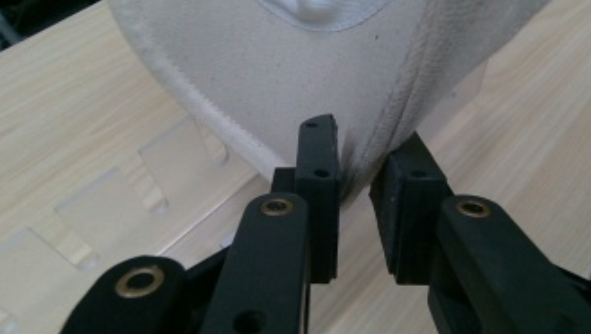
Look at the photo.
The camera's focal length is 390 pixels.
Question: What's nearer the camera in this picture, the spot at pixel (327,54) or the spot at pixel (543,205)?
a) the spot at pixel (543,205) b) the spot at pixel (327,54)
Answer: b)

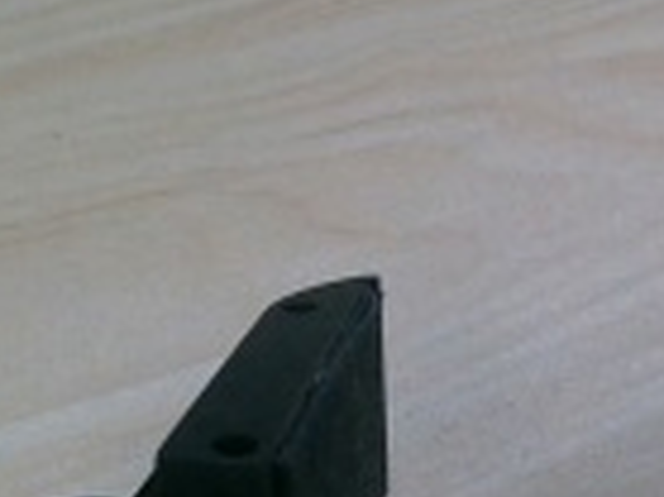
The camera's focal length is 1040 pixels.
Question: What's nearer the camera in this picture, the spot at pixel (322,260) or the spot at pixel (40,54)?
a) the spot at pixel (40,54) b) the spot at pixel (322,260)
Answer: b)

